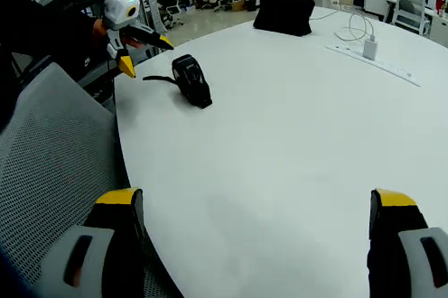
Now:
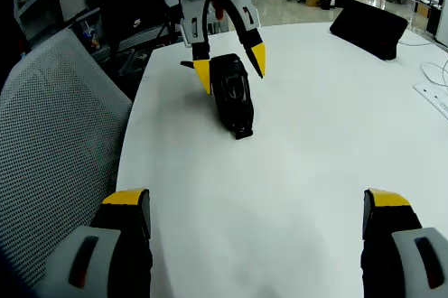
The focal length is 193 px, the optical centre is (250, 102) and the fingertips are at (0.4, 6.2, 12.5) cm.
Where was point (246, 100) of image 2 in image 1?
[202, 82]
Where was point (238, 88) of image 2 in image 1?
[196, 73]
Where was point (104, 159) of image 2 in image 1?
[100, 165]
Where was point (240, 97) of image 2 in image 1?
[198, 79]
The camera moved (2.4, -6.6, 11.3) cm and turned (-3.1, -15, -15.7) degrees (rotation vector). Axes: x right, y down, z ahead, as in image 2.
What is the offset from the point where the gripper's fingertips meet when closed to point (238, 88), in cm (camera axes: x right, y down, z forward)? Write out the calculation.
Match in image 1: (196, 73)
Lens distortion: too large to triangulate
Depth by eye: about 23.2 cm
Right of the camera = (x - centre x) * depth / focal length = (238 - 250) * 23.2 / 193 = -1.4 cm
Down from the camera = (y - centre y) * depth / focal length = (88 - 102) * 23.2 / 193 = -1.7 cm
Offset = (right, down, depth) - fingertips = (-1.4, -1.7, 23.2) - (0.4, 6.2, 12.5) = (-1.8, -7.9, 10.7) cm
Would the fingertips close on that exact spot? no
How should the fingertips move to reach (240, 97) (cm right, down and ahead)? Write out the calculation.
Match in image 1: (198, 79)
Lens distortion: small
Without the rotation = (198, 79) rotated by (3.1, 15, 15.7) degrees = (258, 63)
Disparity in y = 63 - 97 = -34 px
Pixels from centre = 63 - 102 = -39 px
Depth = (focal length * move down - pixels from centre * move ahead) / disparity = (193 * (-6.6) - (-39) * 11.3) / (-34) = (-1273.8 - (-440.7)) / (-34) = -833.1 / (-34) = 24.5 cm
Right of the camera = (x - centre x) * depth / focal length = (240 - 250) * 24.5 / 193 = -1.3 cm
Down from the camera = (y - centre y) * depth / focal length = (97 - 102) * 24.5 / 193 = -0.6 cm
Offset = (right, down, depth) - fingertips = (-1.3, -0.6, 24.5) - (0.4, 6.2, 12.5) = (-1.7, -6.8, 12.0) cm
Would the fingertips close on that exact spot? no
